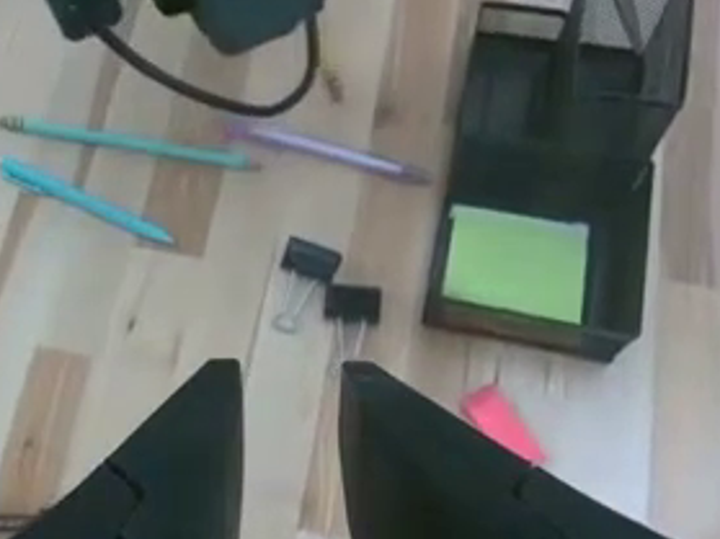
- direct distance the surface at x=63, y=517–the surface at x=558, y=429: 44 cm
- the surface at x=424, y=359 ↔ the surface at x=194, y=76 distance: 25 cm
- the surface at x=372, y=501 depth from viewpoint: 9 cm
- Distance (the surface at x=465, y=504, the surface at x=372, y=501): 2 cm
- the surface at x=465, y=504/the surface at x=558, y=429 closer to camera: the surface at x=465, y=504
- measured depth of the surface at x=556, y=514: 7 cm
